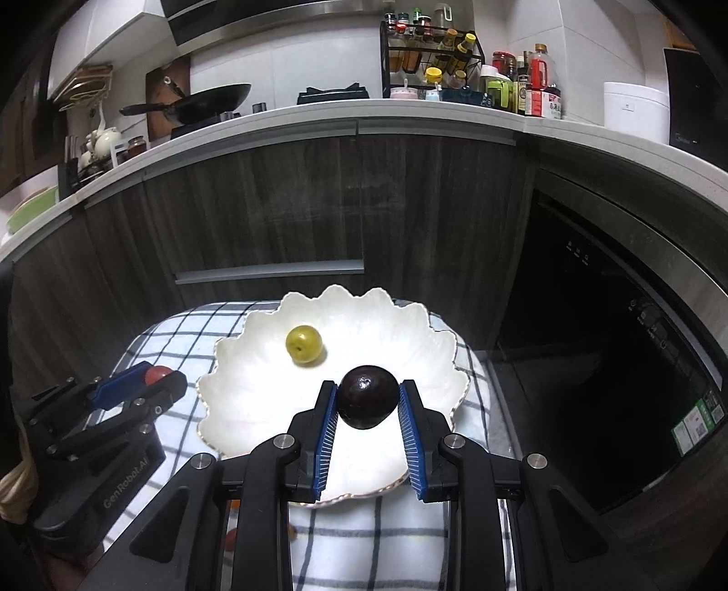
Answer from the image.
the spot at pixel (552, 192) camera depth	44.0 centimeters
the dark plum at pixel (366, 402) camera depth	10.7 centimeters
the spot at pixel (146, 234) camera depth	61.7 centimeters
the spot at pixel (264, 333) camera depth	35.9 centimeters
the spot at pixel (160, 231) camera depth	61.9 centimeters
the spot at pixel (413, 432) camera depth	8.6 centimeters
